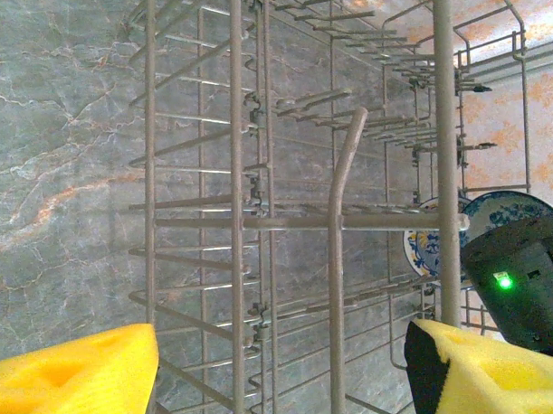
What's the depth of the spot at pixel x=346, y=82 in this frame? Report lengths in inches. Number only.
18.7

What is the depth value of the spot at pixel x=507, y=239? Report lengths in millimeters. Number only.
212

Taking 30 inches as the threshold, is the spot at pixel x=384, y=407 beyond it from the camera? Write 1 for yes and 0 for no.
0

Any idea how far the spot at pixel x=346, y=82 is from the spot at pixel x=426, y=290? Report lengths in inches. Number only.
13.6

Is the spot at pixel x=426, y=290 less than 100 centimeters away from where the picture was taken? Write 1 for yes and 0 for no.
1

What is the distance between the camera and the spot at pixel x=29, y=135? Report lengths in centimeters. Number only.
23.0

